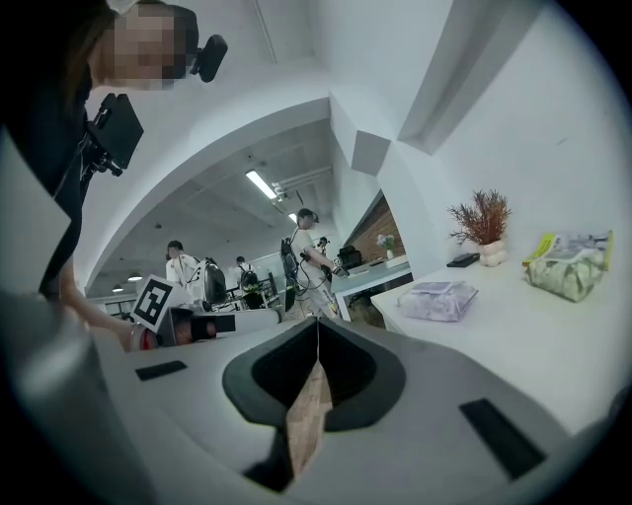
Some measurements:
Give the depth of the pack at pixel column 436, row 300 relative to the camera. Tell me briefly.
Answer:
About 26 cm.
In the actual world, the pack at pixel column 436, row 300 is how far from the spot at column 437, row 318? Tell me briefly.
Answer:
Roughly 4 cm.
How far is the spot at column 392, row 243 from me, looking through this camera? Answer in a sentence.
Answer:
That's 150 cm.
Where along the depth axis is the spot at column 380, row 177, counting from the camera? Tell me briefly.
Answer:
Maybe 101 cm.
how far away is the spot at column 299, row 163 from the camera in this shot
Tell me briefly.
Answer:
Roughly 292 cm.
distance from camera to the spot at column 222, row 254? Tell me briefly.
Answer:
458 cm.
